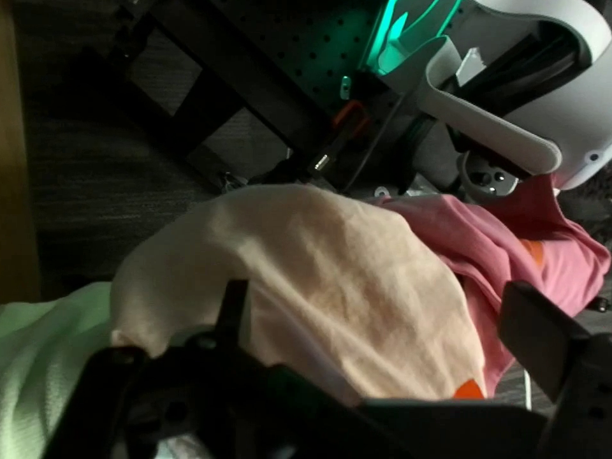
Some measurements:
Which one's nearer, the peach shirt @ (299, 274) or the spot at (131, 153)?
The peach shirt @ (299, 274) is closer to the camera.
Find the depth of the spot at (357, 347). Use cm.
Looks like 20.0 centimeters.
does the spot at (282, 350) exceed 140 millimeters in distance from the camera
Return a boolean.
true
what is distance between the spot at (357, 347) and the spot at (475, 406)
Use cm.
Roughly 10.5 centimeters.
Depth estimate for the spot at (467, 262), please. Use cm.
Looks like 30.4 centimeters.
